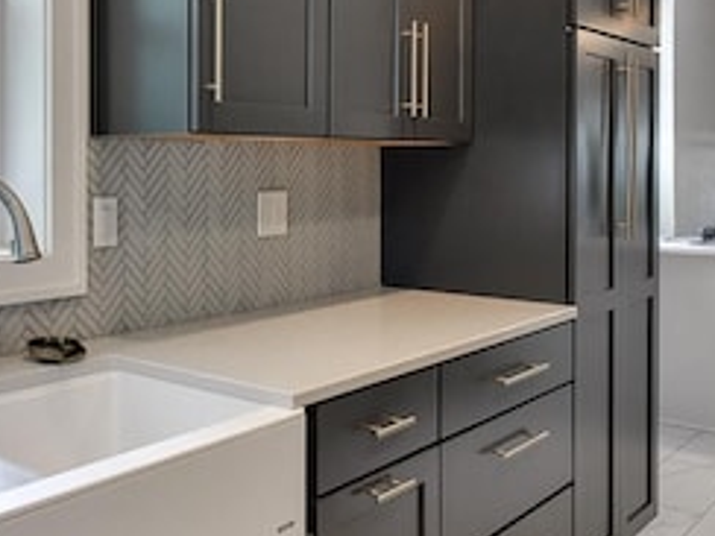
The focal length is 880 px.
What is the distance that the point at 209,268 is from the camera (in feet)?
7.34

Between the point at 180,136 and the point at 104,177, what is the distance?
205 mm

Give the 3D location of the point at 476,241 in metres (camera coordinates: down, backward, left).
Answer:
(-0.09, -2.73, -0.33)

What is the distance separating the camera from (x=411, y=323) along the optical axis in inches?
88.4

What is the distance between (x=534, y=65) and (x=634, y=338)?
0.98 m

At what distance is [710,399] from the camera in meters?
4.55

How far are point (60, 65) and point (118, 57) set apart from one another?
0.13 meters

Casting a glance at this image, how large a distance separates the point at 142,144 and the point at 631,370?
5.81 ft

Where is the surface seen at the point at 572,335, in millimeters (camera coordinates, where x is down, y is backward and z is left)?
(172, -2565, -565)

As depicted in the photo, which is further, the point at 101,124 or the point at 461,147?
the point at 461,147

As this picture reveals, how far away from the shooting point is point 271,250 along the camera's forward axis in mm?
2448

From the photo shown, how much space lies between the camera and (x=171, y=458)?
4.14ft

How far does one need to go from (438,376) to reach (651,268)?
1.44 metres

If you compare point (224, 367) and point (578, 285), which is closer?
point (224, 367)

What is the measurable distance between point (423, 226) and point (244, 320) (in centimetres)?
82

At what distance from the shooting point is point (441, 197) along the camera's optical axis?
2.80 metres

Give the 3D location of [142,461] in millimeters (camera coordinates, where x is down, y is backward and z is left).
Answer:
(268, -1228, 307)

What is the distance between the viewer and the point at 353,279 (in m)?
2.80

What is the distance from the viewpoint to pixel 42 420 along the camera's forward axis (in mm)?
1631

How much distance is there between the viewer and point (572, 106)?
2.50 meters
